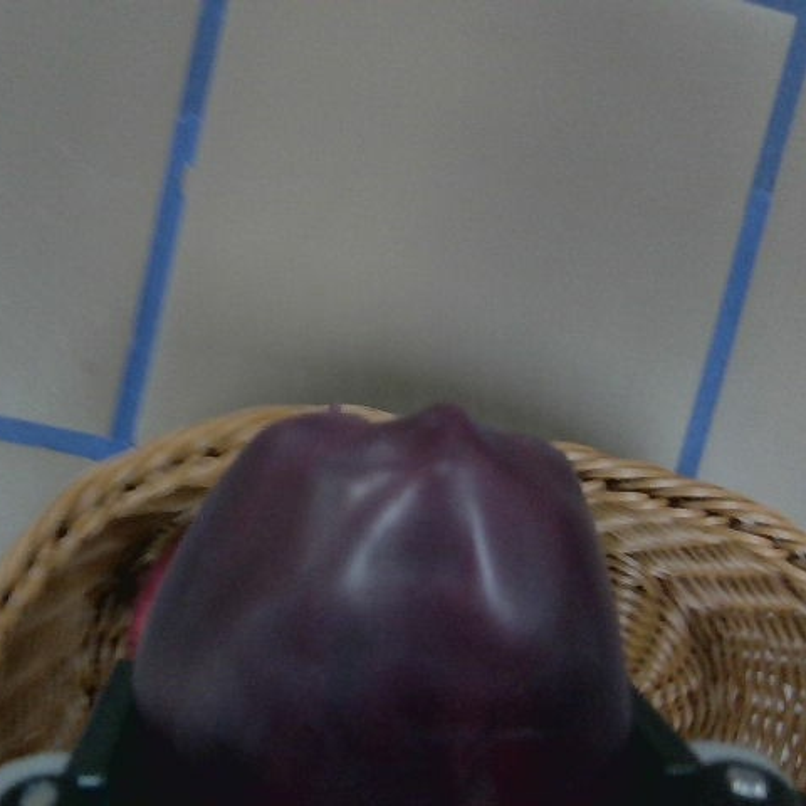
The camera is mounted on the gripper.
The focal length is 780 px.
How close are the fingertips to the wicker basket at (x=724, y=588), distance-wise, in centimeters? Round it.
21 cm
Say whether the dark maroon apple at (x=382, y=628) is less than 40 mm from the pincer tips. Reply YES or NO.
YES
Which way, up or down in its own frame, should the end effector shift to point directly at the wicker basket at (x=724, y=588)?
down
